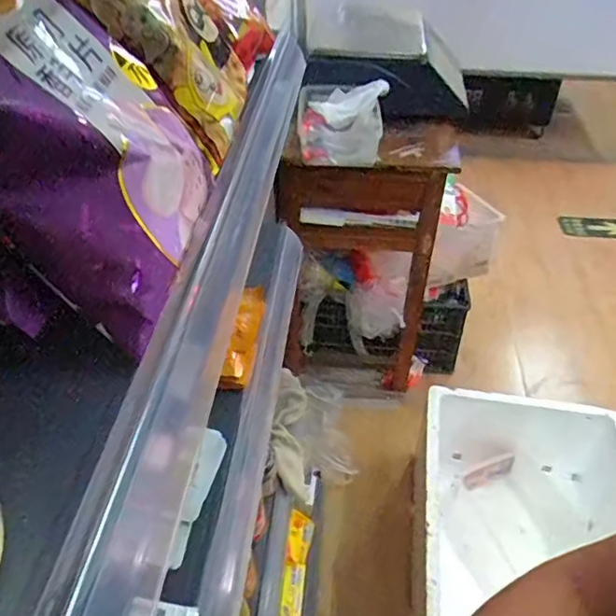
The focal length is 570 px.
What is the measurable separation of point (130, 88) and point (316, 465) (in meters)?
1.120

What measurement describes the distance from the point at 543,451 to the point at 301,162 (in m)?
0.972

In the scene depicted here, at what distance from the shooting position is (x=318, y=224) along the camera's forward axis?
139.7 centimetres

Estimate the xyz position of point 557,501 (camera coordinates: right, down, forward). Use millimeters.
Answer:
(635, 493, 1450)

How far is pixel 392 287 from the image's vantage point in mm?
1529

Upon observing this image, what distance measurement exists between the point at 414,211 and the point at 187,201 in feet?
3.465

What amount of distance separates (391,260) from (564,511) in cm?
77.6

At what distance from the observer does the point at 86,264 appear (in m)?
0.271

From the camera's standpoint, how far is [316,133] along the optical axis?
1.180 metres

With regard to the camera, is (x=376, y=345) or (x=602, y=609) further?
(x=376, y=345)

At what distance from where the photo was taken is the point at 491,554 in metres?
1.374

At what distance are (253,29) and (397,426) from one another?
1418 mm

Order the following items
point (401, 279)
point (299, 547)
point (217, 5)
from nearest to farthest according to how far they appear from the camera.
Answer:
1. point (217, 5)
2. point (299, 547)
3. point (401, 279)

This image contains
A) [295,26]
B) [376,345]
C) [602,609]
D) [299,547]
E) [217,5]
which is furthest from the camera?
[376,345]

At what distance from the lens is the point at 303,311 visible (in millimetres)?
1609

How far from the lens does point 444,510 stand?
140.1 centimetres

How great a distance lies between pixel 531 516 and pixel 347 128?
1.051 metres

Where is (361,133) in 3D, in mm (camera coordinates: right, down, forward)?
(111, -360, 1177)

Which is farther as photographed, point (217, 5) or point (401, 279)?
point (401, 279)

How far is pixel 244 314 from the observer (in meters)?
0.683

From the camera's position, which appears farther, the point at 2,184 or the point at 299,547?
the point at 299,547

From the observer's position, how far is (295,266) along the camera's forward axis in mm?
860

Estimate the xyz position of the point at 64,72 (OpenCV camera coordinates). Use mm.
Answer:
(-116, -113, 273)
